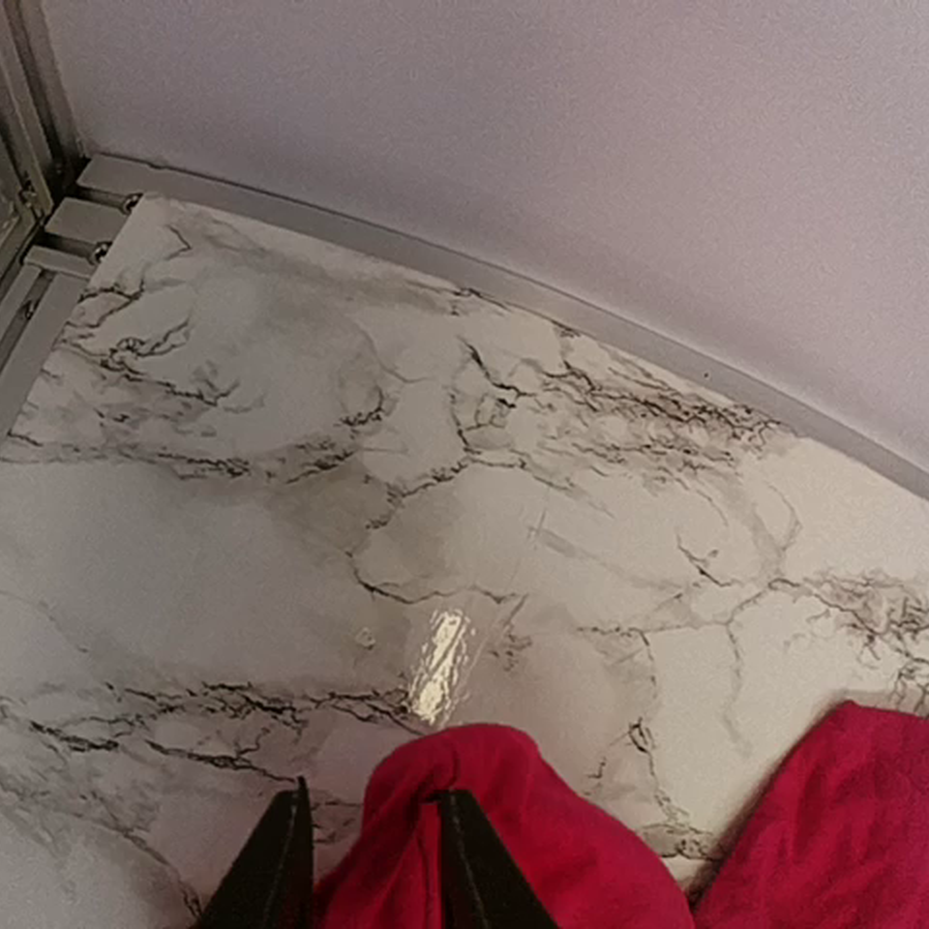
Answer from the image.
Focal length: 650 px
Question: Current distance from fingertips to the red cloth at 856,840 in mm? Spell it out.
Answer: Two hundred forty-three millimetres.

